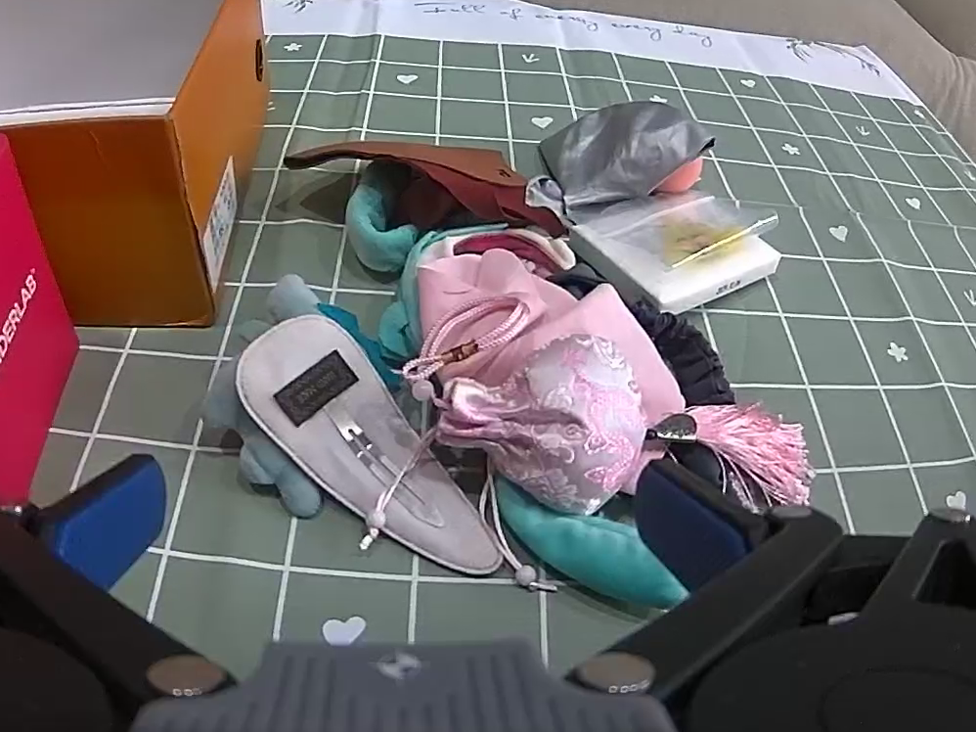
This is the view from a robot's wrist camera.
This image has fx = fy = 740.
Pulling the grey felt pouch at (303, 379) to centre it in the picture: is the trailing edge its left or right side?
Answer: left
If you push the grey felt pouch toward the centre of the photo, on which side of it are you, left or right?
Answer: left
